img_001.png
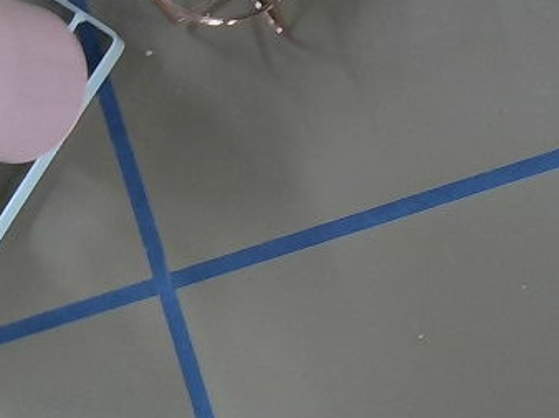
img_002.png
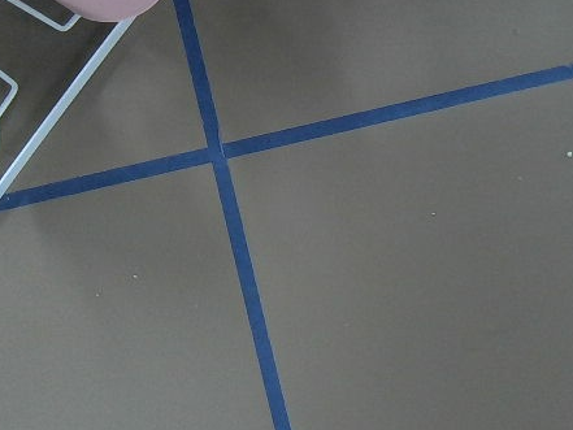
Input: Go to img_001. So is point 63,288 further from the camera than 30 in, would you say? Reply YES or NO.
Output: NO.
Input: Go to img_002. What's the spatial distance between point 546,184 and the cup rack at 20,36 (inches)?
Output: About 13.6 in.
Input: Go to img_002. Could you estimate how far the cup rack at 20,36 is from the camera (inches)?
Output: About 14.7 in.
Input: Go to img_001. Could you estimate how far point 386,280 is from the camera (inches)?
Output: About 15.6 in.
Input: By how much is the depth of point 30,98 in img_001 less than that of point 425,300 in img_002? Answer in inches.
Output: 2.9 in.
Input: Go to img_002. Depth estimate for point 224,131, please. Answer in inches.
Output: About 14.9 in.
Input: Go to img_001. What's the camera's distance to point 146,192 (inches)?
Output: About 15.8 in.
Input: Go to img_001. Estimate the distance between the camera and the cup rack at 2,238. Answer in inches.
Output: About 15.8 in.
